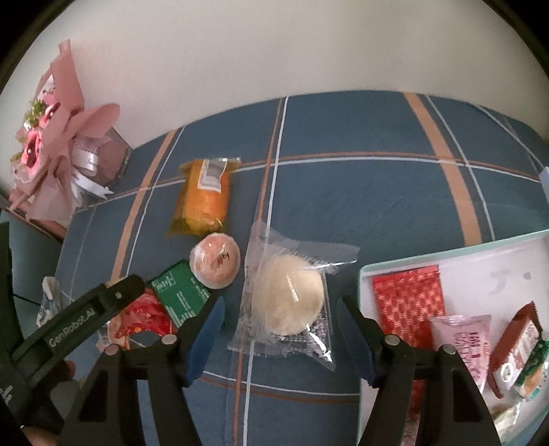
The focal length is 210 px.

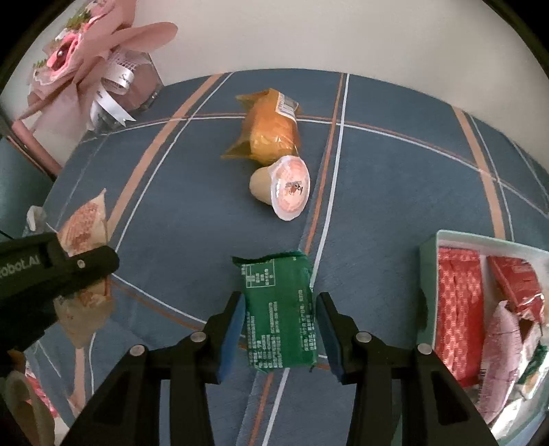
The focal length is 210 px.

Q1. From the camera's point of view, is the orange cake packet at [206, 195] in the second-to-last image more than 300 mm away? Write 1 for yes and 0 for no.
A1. 0

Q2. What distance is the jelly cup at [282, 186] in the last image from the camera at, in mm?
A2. Close to 153 mm.

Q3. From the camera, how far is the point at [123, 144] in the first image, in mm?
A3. The depth is 375 mm.

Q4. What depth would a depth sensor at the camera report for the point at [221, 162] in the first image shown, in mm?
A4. The camera is 217 mm from the point at [221, 162] in the first image shown.

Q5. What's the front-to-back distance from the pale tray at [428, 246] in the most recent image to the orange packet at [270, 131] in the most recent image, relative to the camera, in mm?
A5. Roughly 28 mm farther from the camera.

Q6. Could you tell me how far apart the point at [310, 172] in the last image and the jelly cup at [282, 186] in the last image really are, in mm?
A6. That's roughly 52 mm.

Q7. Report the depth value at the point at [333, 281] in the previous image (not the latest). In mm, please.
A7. It's roughly 173 mm from the lens.

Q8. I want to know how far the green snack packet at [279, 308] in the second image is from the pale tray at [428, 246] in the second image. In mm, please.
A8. It's about 122 mm.

